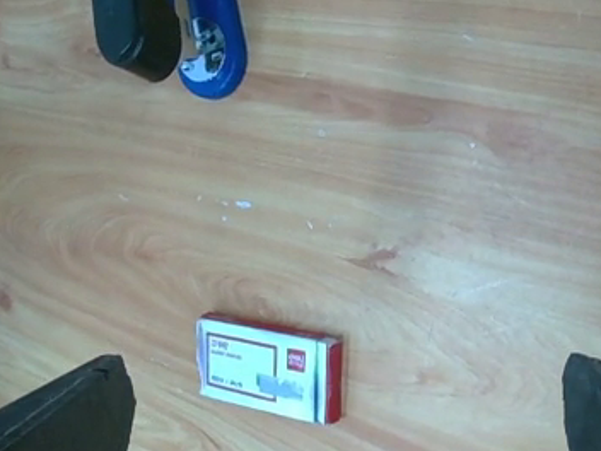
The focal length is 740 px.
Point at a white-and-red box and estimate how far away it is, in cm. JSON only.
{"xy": [270, 368], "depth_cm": 33.5}
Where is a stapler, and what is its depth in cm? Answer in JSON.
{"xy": [154, 43], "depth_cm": 29.2}
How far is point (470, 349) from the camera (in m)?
0.296
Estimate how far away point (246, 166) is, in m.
0.340
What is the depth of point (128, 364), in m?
0.399
